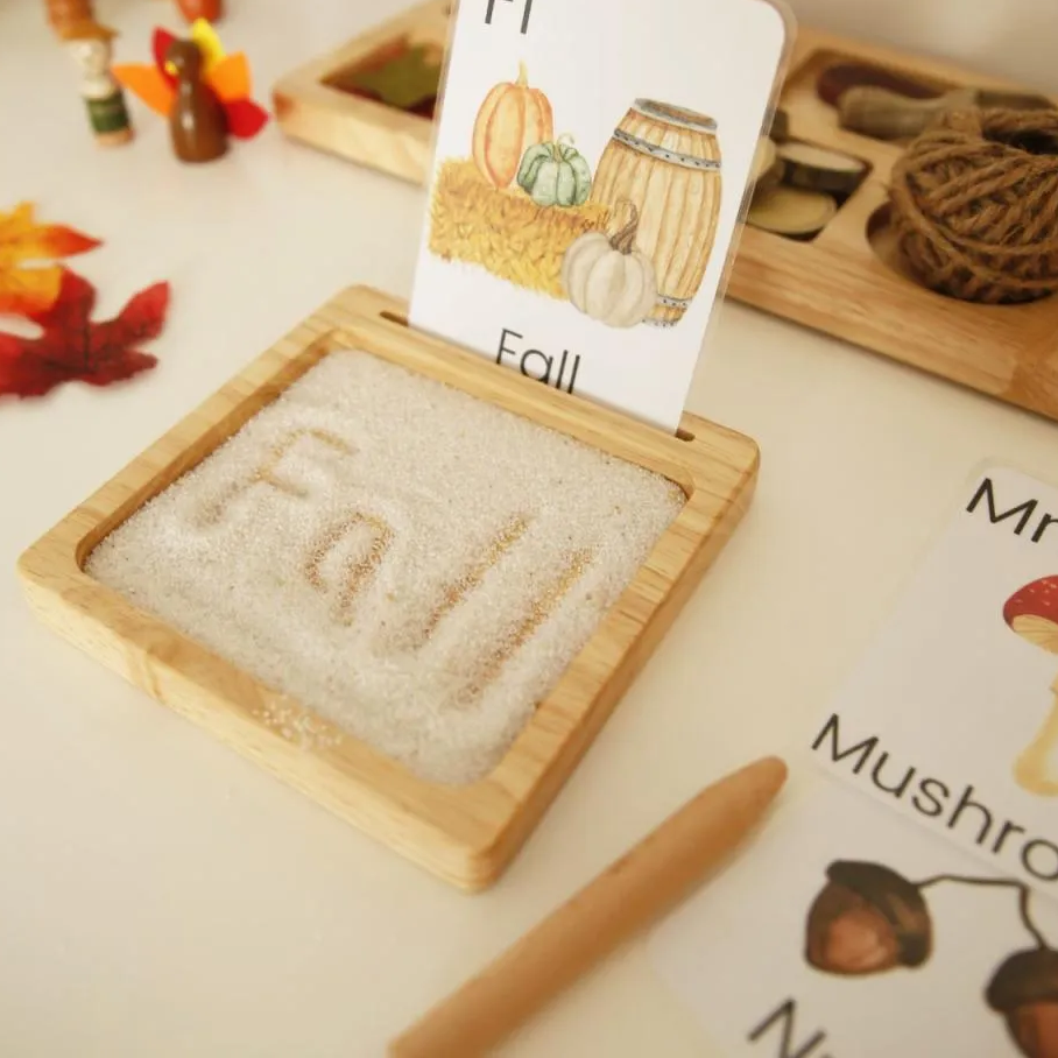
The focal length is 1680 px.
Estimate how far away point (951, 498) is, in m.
0.500
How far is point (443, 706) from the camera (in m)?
0.434
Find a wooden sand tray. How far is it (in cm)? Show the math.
Position in the image: (352, 764)
Edges: (35, 609), (698, 579)
Span in pixels = sqrt((698 - 35)^2 + (609 - 579)^2) = 664 px
Real span ≈ 17.7 cm
Depth = focal length * real span / span in pixels = 1680 * 17.7 / 664 = 44.8 cm
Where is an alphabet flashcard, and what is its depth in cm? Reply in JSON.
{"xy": [593, 168], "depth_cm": 47.6}
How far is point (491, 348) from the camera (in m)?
0.509
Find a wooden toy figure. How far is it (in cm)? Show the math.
Position in the image: (197, 92)
Edges: (153, 43), (242, 139)
Span in pixels = sqrt((242 - 153)^2 + (139 - 43)^2) = 131 px
Real span ≈ 4.8 cm
Depth = focal length * real span / span in pixels = 1680 * 4.8 / 131 = 61.6 cm
